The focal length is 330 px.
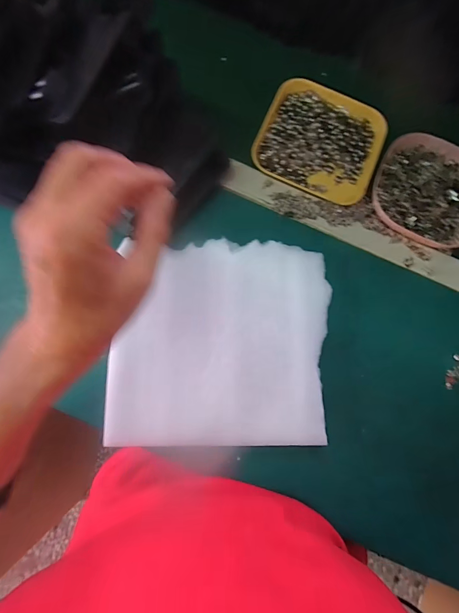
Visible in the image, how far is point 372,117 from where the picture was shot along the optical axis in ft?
1.409

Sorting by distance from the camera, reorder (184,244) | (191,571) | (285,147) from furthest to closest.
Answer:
1. (285,147)
2. (184,244)
3. (191,571)

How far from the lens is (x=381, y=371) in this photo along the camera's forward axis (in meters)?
0.373

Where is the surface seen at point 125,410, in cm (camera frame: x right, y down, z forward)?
(-10.3, 10.4, 32.8)

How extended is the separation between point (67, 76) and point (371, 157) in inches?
13.64

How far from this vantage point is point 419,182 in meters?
0.389

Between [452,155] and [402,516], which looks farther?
[452,155]

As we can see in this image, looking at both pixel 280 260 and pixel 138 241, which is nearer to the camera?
pixel 138 241

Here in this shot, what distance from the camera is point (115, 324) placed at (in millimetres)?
194

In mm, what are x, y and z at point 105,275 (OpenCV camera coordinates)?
(-65, -16, 171)

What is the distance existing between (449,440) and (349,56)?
19.54 inches

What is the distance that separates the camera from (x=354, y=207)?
1.301 ft

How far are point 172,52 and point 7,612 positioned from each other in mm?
600

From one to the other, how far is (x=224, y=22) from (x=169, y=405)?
1.659 ft

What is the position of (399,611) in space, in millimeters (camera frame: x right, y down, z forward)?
(124, 222, 239)

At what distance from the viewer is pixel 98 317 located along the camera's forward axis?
0.179m

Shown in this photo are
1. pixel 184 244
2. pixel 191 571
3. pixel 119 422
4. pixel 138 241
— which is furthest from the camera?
pixel 184 244

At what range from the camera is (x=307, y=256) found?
0.376 meters

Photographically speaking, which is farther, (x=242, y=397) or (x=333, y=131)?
(x=333, y=131)

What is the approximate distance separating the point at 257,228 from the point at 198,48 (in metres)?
0.294

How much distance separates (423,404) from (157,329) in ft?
1.006

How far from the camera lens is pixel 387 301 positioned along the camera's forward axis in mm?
379

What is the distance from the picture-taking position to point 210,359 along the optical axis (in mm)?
353
